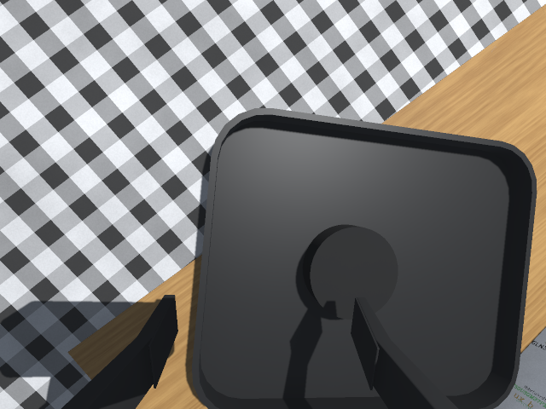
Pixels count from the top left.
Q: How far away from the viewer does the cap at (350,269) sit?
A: Its depth is about 17.2 centimetres.
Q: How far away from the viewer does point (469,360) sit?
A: Its depth is about 20.4 centimetres.
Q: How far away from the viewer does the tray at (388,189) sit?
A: Its depth is about 19.2 centimetres.
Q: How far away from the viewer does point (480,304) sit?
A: Its depth is about 20.5 centimetres.
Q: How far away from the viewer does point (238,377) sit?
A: Its depth is about 17.9 centimetres.
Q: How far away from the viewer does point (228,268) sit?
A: Its depth is about 17.7 centimetres.
